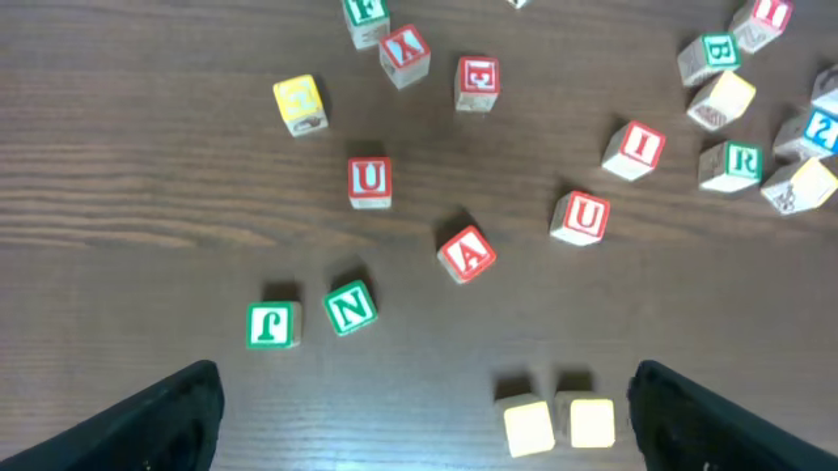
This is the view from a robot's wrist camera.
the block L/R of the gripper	right
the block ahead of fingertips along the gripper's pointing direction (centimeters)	19.4
